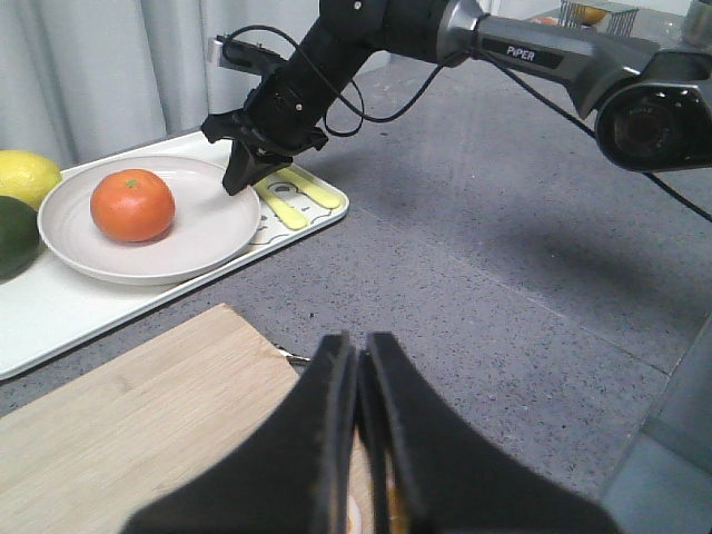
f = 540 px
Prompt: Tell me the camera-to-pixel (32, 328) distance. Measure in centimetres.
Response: 43.5 centimetres.

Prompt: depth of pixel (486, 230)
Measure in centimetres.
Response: 57.8 centimetres.

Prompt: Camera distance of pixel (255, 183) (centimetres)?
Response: 57.7 centimetres.

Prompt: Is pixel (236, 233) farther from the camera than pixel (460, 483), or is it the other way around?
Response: Pixel (236, 233).

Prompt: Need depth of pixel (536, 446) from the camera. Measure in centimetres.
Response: 37.0 centimetres.

